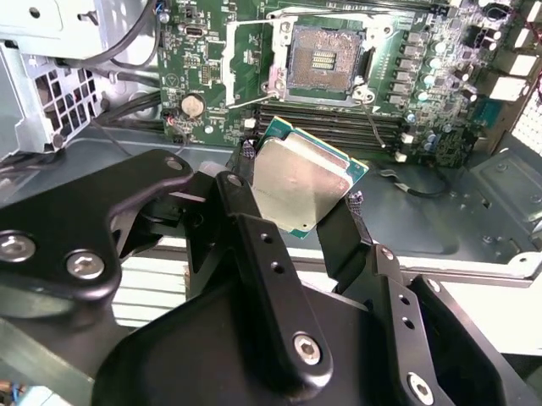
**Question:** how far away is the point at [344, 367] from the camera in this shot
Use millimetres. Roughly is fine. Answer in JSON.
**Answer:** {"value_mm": 71}

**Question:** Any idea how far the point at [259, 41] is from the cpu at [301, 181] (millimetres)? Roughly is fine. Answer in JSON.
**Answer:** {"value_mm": 180}

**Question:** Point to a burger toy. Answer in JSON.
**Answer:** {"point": null}

